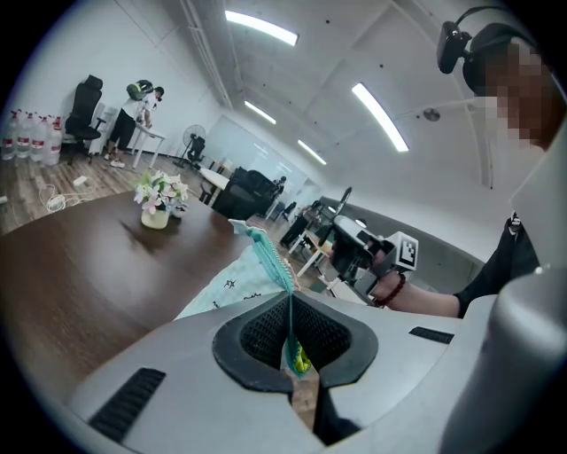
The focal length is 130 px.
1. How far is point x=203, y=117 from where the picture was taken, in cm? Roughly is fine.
341 centimetres
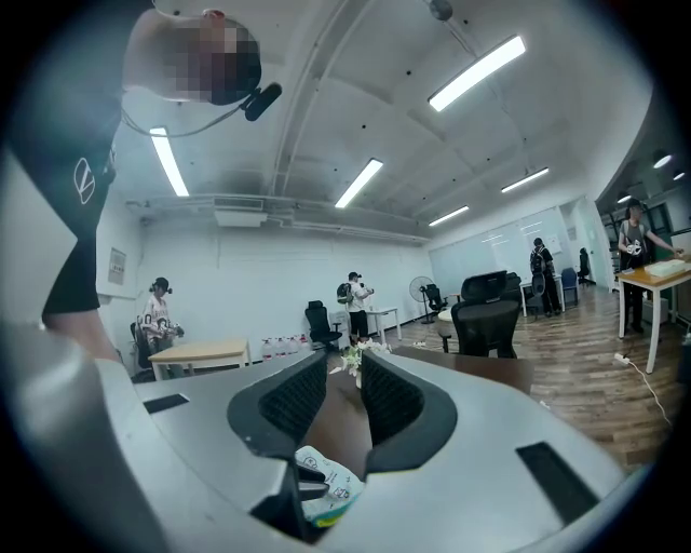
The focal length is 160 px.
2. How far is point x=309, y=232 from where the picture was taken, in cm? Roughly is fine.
394 centimetres
